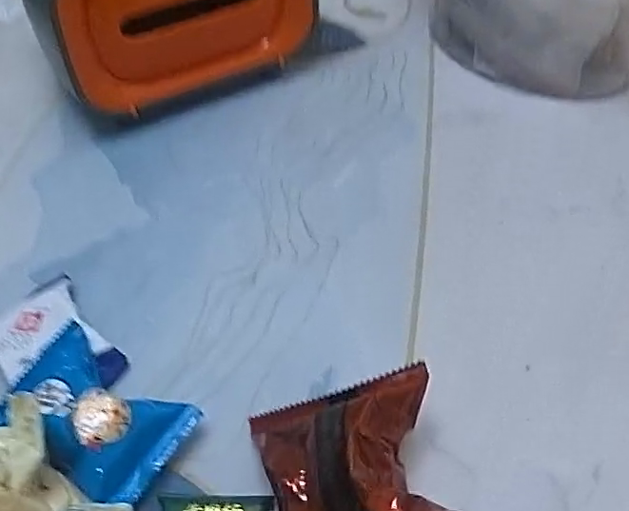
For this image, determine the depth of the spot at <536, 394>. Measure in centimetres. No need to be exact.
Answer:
35
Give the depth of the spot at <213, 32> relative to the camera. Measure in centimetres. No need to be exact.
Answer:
48
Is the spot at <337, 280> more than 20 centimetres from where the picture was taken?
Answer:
yes
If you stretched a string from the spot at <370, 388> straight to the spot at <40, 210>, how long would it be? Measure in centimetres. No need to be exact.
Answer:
27
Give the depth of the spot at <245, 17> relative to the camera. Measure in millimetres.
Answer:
486
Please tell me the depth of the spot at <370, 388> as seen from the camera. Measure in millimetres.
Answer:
296
